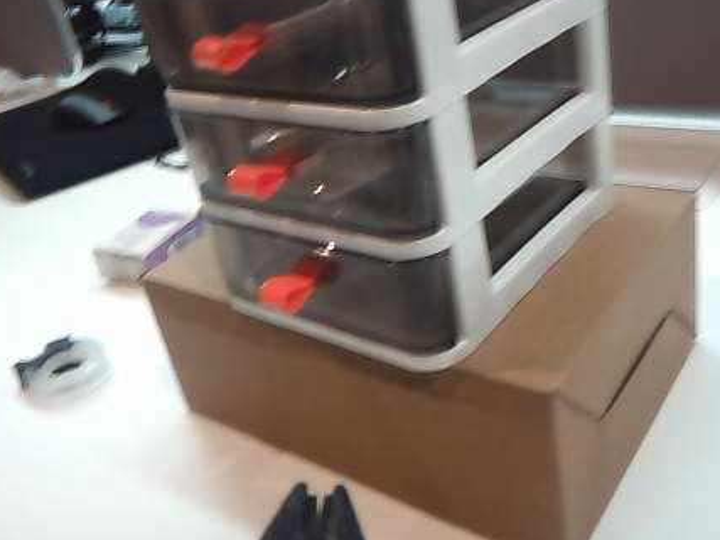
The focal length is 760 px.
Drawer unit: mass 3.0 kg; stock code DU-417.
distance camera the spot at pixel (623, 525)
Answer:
32.8 centimeters
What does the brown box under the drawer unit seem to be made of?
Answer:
It seems to be made of cardboard.
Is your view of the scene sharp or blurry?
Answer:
Somewhat blurry
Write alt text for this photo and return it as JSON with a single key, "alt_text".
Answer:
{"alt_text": "A small plastic drawer unit with red handles sitting on a brown box on a white table, with a roll of tape and a computer mouse nearby."}
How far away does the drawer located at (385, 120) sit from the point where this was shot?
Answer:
24.9 centimeters
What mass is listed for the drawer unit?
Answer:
3.0 kg
